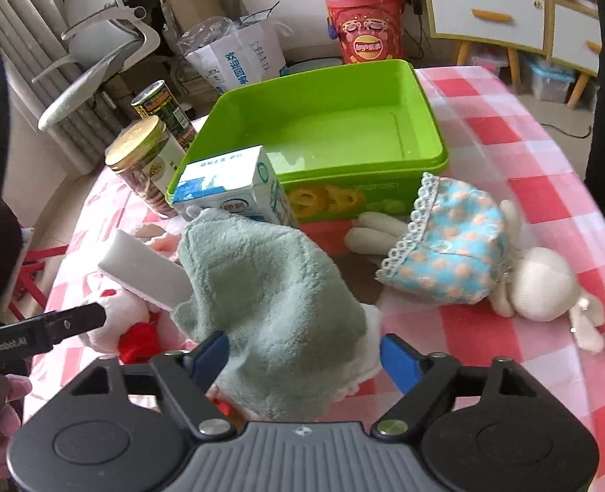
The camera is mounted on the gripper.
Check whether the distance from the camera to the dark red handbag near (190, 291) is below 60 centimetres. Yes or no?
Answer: No dark red handbag in view, so I can't say.
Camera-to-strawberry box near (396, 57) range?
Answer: I can't tell, because I don't see any strawberry box.
